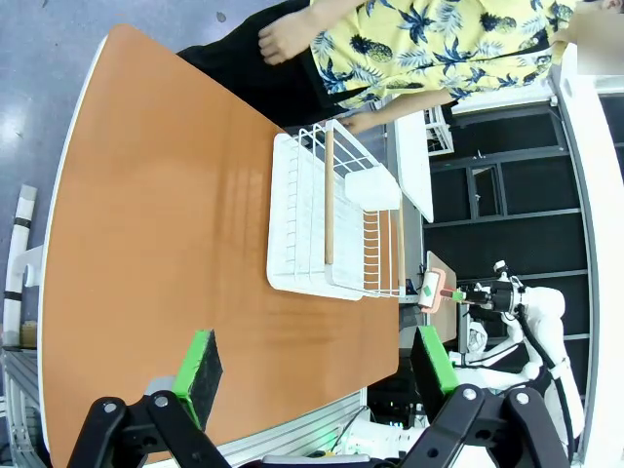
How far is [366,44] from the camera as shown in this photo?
2.322ft

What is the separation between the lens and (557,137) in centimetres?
363.9

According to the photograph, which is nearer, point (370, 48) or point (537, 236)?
point (370, 48)

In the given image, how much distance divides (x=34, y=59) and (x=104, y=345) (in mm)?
1270

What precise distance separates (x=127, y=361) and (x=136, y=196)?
20.4 cm

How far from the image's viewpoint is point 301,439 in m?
0.816

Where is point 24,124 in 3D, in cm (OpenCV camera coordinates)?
(-101.8, -40.8, 90.7)

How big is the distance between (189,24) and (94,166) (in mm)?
1721

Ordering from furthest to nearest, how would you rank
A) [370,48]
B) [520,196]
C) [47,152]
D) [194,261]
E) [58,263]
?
[520,196], [47,152], [370,48], [194,261], [58,263]

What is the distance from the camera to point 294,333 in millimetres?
688

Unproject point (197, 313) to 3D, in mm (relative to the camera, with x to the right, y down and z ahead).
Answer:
(-163, 106, 480)

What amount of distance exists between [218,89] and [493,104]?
464.4 cm

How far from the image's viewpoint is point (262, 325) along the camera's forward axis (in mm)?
604

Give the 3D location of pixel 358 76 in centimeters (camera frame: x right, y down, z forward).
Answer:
(11.0, -38.4, 77.0)

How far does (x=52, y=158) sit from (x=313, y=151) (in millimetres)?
977

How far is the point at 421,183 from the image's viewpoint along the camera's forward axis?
1.723 m

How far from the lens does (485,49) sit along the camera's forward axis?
0.644 m

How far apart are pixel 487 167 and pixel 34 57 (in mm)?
4677

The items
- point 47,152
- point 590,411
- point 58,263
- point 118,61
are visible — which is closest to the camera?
point 58,263

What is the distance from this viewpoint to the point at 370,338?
3.378 ft

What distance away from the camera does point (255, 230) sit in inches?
24.19

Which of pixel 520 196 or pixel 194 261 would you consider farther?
pixel 520 196

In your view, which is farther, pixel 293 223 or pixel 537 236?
pixel 537 236
